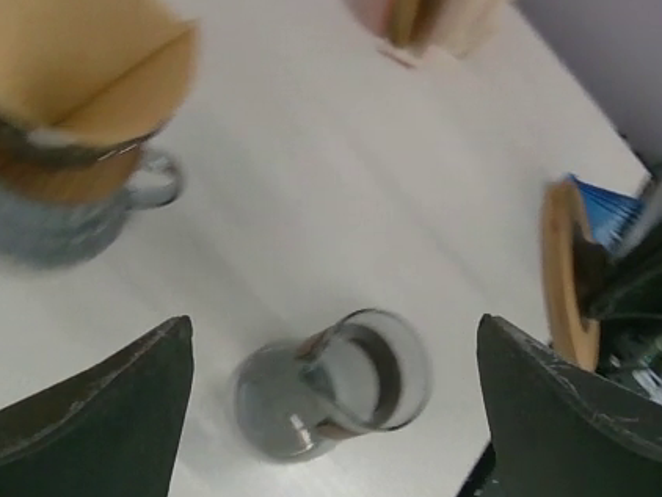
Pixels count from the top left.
Query: Ranking the surface at (207,417) and the surface at (198,0) by distance from the camera, which comes out farther? Use a full sentence.
Result: Of the surface at (207,417) and the surface at (198,0), the one farther from the camera is the surface at (198,0).
Query: How far does the camera sit from the surface at (5,74)? A rough figure will do. Use a full sentence.
Result: From the lens, the surface at (5,74) is about 30 centimetres away.
Query: How far into the scene is the surface at (283,99), counting from the camera? A rough figure will do. Use a full sentence.
Result: By my estimate, the surface at (283,99) is 57 centimetres from the camera.
Query: Verify: the surface at (611,119) has smaller depth from the camera than the surface at (275,19). True or false?
Result: False.
Query: Quick one: depth of the surface at (334,174)? A rough figure will do. Use a full sentence.
Result: The photo places the surface at (334,174) at a depth of 56 centimetres.
Query: Measure the surface at (5,74) to the surface at (334,174), straight line. A rough figure will do. Use a full sentence.
Result: The distance from the surface at (5,74) to the surface at (334,174) is 31 centimetres.
